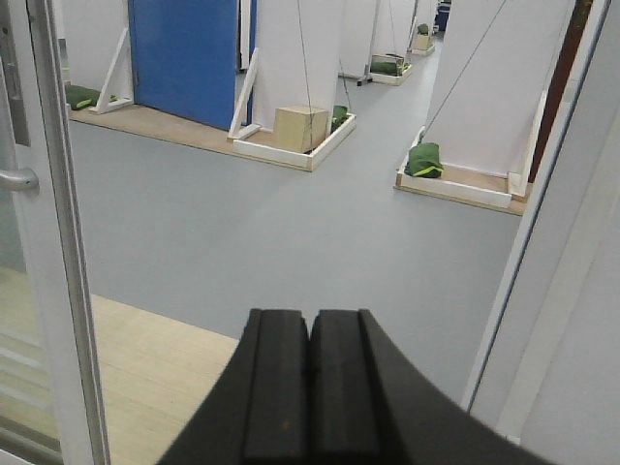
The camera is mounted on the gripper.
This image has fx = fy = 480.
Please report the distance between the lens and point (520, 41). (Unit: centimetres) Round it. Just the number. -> 275
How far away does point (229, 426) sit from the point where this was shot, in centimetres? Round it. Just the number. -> 7
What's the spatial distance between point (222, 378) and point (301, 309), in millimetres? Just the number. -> 1659
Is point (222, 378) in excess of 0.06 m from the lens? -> yep
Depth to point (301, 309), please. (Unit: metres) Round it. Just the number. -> 1.72
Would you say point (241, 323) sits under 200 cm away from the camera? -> yep
